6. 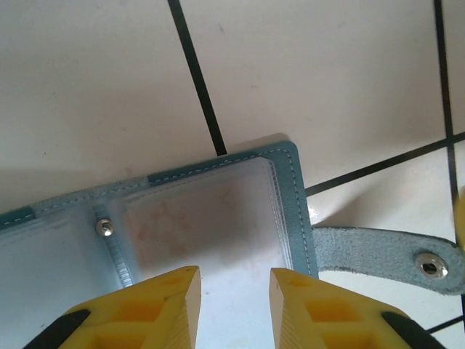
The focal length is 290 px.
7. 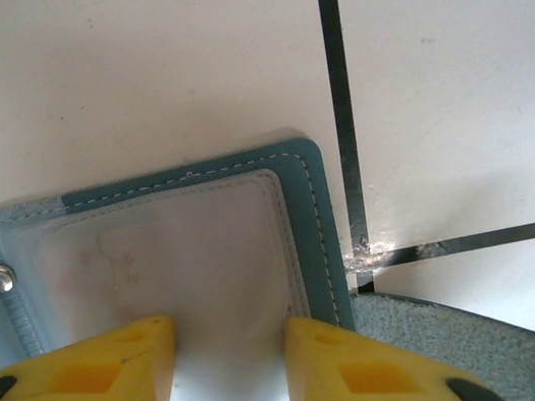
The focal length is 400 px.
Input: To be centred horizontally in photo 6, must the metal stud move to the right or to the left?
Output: Left.
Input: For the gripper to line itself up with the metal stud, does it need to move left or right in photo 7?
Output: Left.
